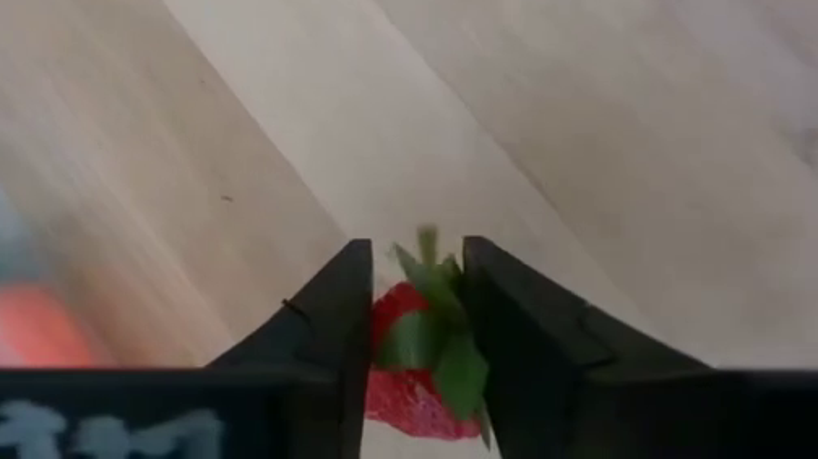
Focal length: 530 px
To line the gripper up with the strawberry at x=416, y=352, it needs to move one millimetre left.
